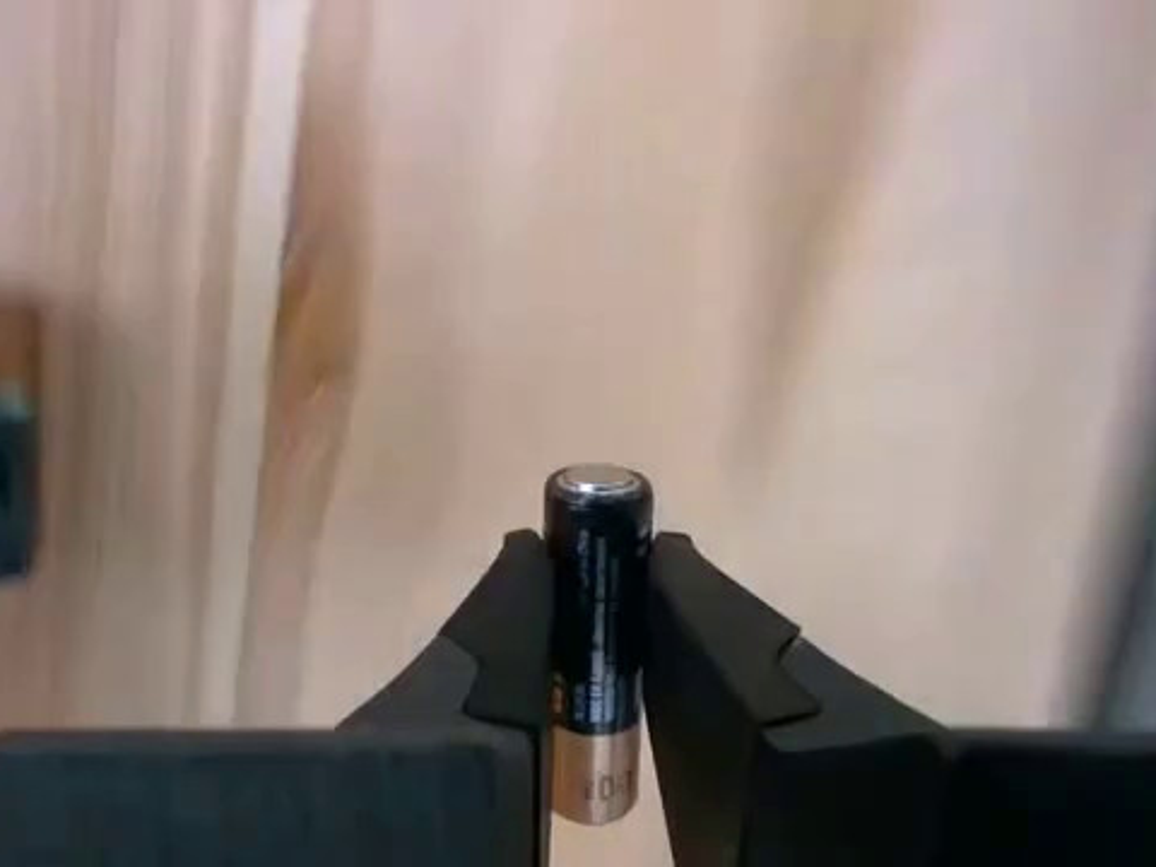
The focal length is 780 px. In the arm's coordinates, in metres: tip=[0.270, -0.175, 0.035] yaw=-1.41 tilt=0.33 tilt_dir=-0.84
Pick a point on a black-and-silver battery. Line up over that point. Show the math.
Black-and-silver battery: pixel (600, 502)
Where the gripper would land: (516, 494)
Error right in the picture ≈ -0.006 m, ignoring height (the point only appears right of the landing spot because of the viewpoint)
Error up in the picture ≈ 0.014 m
Picture right, in the arm's axes = (cos(yaw), sin(yaw)) = (cos(-1.41), sin(-1.41)) = (0.160, -0.987)
Picture up, in the arm's axes = (-sin(yaw), cos(yaw)) = (0.987, 0.160)
Move = error right × picture right + error up × picture up = -0.006 × (0.160, -0.987) + 0.014 × (0.987, 0.160) = (0.013, 0.008) m
Goal = tip + move = (0.270, -0.175) + (0.013, 0.008) = (0.283, -0.167) m
Length of the move = √(0.013² + 0.008²) = 0.015 m
Lined up before the move (within 0.02 m)? 0.015 < 0.02, so yes
